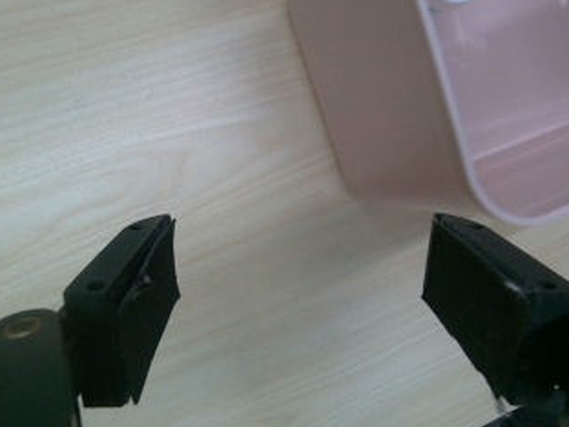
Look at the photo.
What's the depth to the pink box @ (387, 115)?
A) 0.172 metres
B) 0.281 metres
A)

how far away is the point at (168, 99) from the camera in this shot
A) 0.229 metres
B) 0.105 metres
A)

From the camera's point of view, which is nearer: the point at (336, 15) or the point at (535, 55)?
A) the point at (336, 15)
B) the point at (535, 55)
A)

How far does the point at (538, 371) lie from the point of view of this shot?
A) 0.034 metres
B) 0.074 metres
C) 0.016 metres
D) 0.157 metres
B)

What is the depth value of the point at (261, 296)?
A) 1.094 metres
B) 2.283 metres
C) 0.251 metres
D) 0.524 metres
C)

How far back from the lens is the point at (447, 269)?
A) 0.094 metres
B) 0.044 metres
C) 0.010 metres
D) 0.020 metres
A)

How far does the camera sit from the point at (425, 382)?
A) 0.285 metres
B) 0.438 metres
A)

